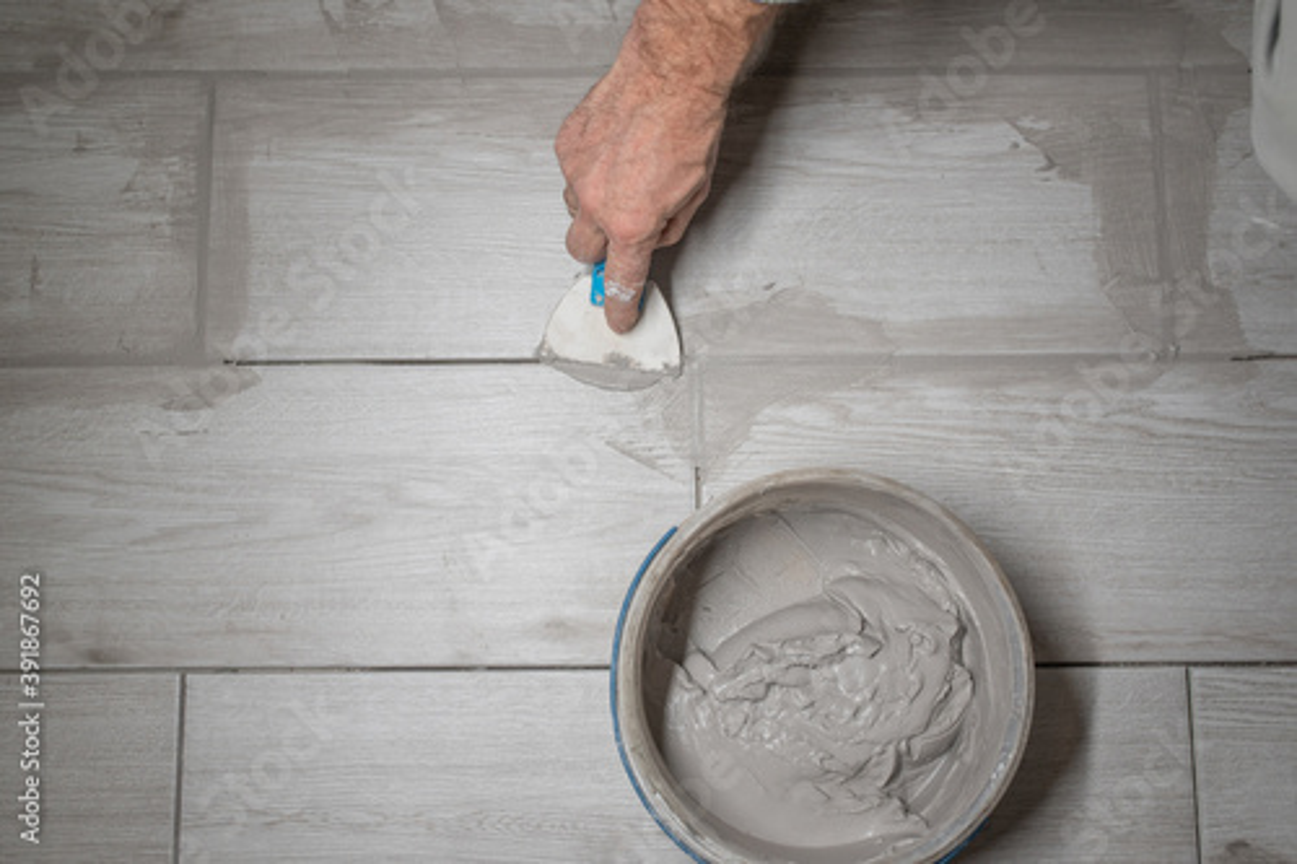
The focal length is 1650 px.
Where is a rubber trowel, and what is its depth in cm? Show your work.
Pixel: (605, 346)
Edges: (548, 325), (678, 354)
Size in the image = √((678 - 548)² + (354 - 325)²) = 133 px
Actual size ≈ 8.1 cm
Depth = focal length × actual size / size in the image = 1650 × 8.1 / 133 = 100.5 cm
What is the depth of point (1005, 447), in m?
1.01
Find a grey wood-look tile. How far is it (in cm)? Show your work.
Pixel: (564, 740)
Edges: (190, 771), (1186, 771)
Size in the image = 1186 - 190 = 996 px
Actual size ≈ 59.8 cm
Depth = focal length × actual size / size in the image = 1650 × 59.8 / 996 = 99.1 cm
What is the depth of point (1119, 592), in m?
1.01
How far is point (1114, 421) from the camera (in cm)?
101.9
